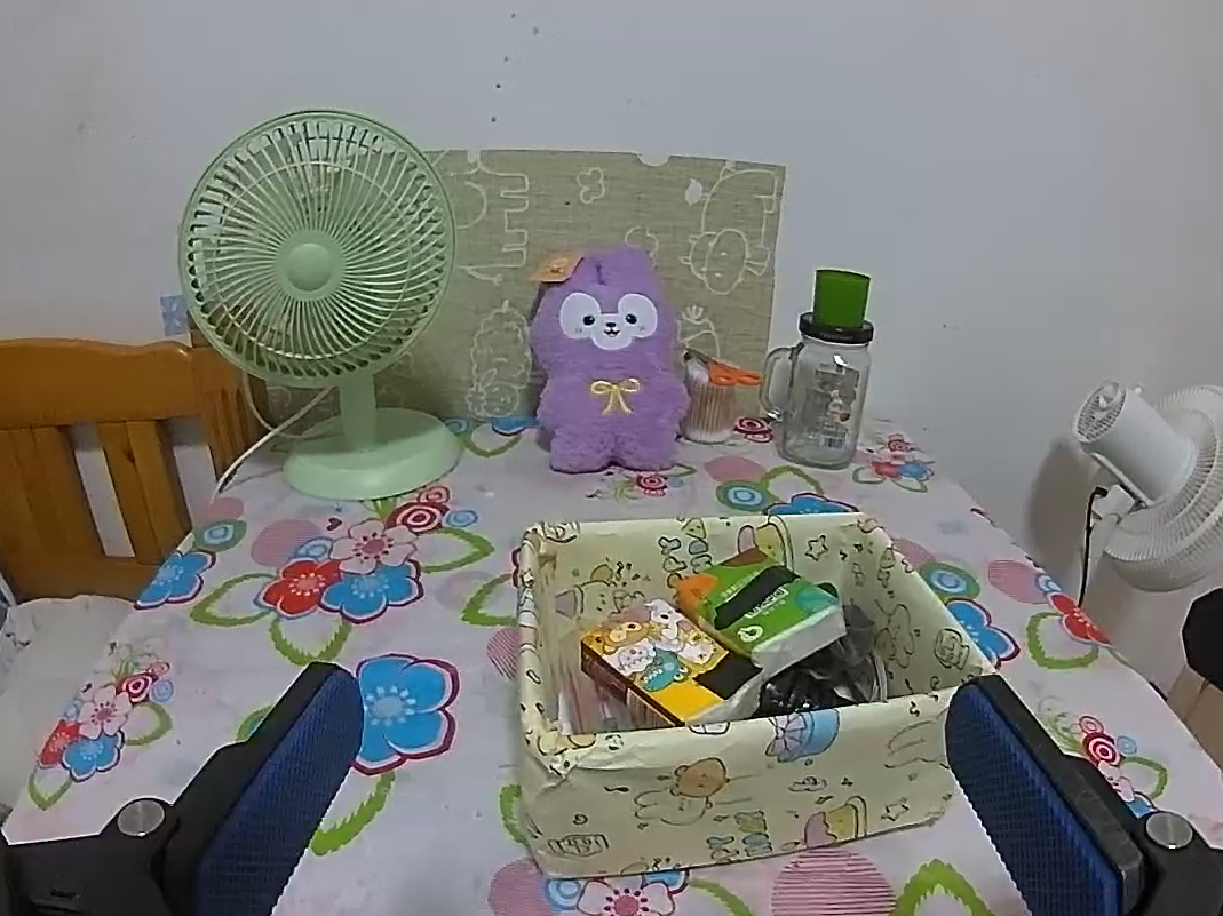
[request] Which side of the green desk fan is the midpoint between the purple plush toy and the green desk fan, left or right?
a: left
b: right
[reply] b: right
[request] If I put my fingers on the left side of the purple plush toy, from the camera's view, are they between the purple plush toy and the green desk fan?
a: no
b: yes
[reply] b: yes
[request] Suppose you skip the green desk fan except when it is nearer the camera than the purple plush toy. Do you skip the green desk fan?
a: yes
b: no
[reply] b: no
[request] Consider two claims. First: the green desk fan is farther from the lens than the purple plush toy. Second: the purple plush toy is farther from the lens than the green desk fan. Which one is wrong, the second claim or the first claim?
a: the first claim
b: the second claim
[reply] a: the first claim
